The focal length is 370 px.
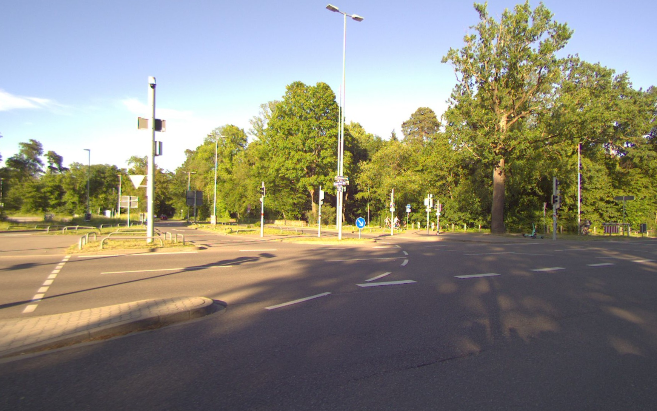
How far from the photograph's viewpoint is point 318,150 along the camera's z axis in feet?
173

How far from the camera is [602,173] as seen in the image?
47.9 m

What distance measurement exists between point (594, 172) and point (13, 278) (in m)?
52.3

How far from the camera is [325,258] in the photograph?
1072 cm

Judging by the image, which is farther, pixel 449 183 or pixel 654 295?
pixel 449 183

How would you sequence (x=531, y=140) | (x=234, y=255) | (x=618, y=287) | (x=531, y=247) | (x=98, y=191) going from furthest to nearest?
(x=98, y=191)
(x=531, y=140)
(x=531, y=247)
(x=234, y=255)
(x=618, y=287)

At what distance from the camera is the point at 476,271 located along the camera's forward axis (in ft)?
29.3

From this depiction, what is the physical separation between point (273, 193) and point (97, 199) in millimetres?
27114

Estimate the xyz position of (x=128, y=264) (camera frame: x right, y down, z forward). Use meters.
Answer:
(-4.83, 1.36, 8.84)

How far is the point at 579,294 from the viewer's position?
6790 mm

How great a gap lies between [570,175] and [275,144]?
39.4 metres

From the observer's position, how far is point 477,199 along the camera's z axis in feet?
149

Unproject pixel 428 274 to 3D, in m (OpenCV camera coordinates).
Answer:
(2.25, 1.50, 8.48)

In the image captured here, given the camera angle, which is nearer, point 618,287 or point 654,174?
point 618,287

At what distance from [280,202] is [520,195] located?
118 feet

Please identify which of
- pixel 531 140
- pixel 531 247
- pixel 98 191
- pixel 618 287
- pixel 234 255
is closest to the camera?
pixel 618 287

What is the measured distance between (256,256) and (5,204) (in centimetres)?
3478

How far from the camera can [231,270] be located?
8.20 m

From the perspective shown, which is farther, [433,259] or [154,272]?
[433,259]

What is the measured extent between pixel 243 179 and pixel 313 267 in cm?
6187

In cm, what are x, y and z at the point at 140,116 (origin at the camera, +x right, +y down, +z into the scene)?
(-707, -323, 1382)

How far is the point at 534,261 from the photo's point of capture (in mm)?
11093

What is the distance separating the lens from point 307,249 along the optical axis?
42.6ft
